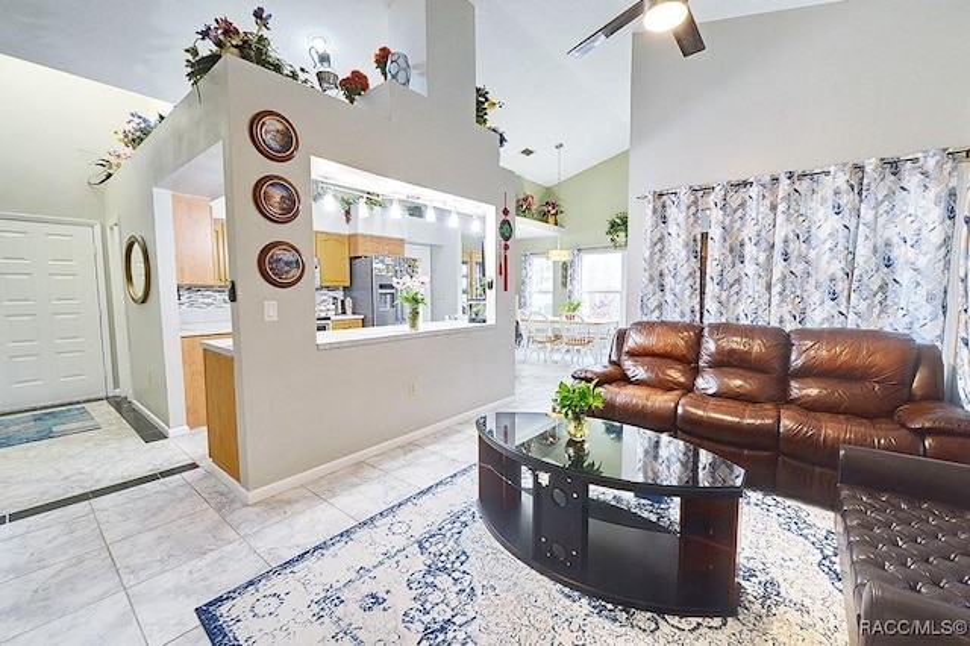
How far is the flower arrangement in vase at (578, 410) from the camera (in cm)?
203.1
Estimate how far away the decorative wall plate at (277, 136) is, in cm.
235.4
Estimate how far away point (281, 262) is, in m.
2.422
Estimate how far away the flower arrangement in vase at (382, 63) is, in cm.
300.6
